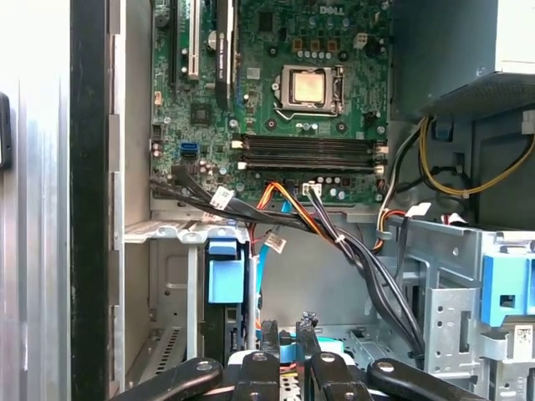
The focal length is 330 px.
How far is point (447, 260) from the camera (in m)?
0.250
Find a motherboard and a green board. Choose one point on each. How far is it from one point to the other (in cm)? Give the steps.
Motherboard: pixel (270, 87), depth: about 34.0 cm
Green board: pixel (302, 29), depth: about 33.9 cm
Offset in the image plane: about 6.8 cm
Depth offset = 34.0 - 33.9 = 0.1 cm
Straight-line distance = sqrt(offset in the image plane^2 + depth offset^2) = sqrt(6.8^2 + 0.1^2) = 6.8 cm
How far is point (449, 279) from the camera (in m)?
0.247
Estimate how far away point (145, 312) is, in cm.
32.4
